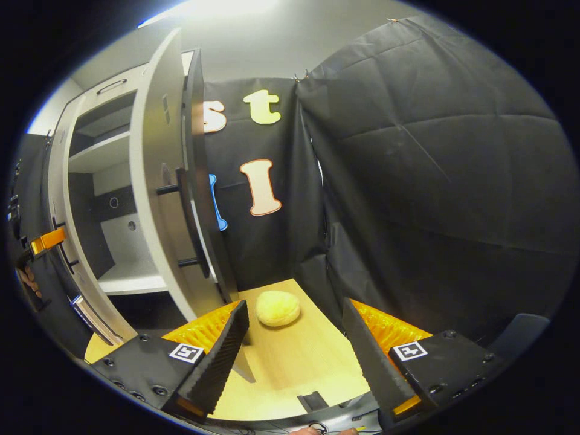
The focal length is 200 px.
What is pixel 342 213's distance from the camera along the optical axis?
92.1 cm

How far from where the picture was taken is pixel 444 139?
0.35 m

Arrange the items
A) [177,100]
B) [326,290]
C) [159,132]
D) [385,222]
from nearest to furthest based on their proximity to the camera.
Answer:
[159,132], [177,100], [385,222], [326,290]

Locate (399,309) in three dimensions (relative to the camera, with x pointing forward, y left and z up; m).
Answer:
(0.654, -0.472, -0.449)

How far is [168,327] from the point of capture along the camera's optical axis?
20.14 inches

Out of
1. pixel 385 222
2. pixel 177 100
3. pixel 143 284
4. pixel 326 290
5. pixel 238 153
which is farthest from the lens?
pixel 326 290

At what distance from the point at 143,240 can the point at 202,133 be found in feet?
1.55

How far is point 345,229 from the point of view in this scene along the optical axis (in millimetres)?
962

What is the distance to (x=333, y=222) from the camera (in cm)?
101.1

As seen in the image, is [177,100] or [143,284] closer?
[177,100]

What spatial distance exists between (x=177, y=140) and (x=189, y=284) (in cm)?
29.4

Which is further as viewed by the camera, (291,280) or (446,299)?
(291,280)

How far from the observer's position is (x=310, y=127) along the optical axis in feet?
3.02

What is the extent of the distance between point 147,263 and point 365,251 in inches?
36.17

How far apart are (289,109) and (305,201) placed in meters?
0.61

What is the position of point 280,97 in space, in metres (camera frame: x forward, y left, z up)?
(0.914, 0.063, 0.783)

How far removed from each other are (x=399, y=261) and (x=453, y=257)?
0.25m

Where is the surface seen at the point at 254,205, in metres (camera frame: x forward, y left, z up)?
(0.948, 0.176, 0.067)

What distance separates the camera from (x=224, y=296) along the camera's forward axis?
43.8cm

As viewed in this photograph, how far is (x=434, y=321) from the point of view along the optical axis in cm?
47.5

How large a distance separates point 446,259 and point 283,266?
83.8cm

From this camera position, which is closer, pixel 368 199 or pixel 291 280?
pixel 368 199

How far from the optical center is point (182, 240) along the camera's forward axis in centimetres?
25.3
